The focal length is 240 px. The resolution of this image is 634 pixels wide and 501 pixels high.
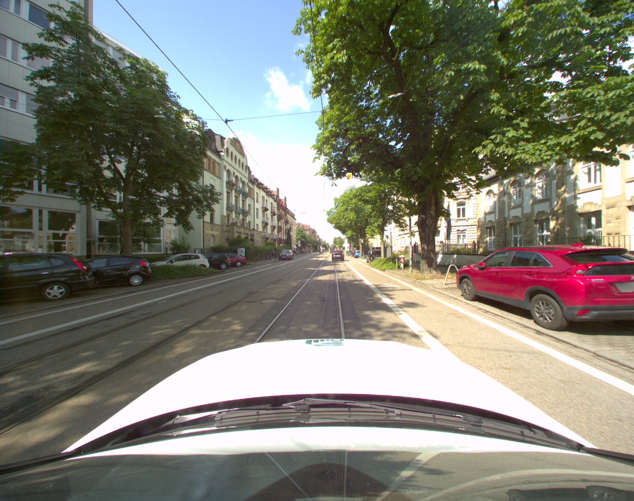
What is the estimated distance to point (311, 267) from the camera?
21251 mm

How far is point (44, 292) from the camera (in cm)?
780

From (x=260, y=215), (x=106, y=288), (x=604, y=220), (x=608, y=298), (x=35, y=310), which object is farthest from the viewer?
(x=260, y=215)

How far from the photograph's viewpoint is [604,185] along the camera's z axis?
43.4 feet

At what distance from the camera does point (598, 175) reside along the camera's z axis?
13.9m

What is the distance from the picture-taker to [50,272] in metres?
7.79

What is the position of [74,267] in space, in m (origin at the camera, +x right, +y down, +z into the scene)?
(-8.52, 0.64, 8.20)

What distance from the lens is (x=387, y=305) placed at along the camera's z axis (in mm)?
6698

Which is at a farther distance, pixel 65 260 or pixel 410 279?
pixel 410 279

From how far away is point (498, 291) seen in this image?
602 cm

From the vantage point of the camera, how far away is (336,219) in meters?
45.1

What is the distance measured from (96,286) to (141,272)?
2.19 meters

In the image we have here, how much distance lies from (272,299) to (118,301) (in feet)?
16.4

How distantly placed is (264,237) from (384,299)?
50510 millimetres

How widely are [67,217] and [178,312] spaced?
62.2 feet

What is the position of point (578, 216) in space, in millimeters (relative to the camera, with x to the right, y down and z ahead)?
(15919, -1980, 14668)

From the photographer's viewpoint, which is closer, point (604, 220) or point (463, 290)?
point (463, 290)

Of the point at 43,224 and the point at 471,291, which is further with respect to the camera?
the point at 43,224

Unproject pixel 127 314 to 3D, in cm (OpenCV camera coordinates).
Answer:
(-493, 163, 603)

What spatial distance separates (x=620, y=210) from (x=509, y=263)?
521 inches

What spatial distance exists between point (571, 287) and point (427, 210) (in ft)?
27.4

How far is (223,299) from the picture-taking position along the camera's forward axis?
24.6ft

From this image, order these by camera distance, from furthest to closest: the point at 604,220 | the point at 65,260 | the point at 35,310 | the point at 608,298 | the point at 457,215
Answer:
1. the point at 457,215
2. the point at 604,220
3. the point at 65,260
4. the point at 35,310
5. the point at 608,298
